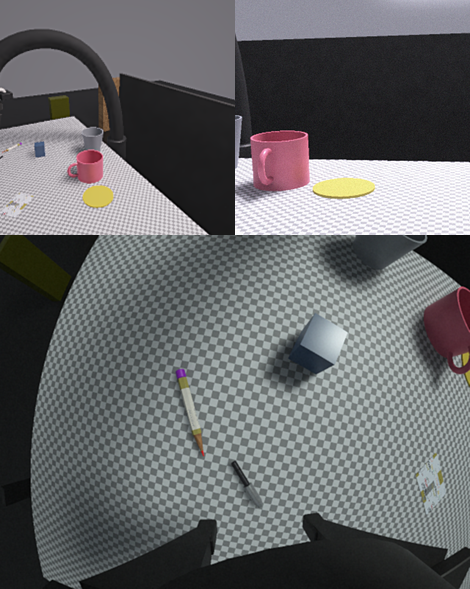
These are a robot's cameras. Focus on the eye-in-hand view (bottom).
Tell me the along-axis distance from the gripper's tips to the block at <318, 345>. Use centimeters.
Around 9.2 cm forward.
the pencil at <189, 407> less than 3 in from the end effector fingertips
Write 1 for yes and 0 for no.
0
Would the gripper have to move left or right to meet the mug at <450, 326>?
My answer: right.
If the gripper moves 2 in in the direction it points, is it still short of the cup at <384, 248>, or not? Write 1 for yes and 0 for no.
1
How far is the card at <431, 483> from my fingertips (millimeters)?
320 mm, roughly.
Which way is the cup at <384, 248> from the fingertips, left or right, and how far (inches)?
About 7.1 in right, I think.
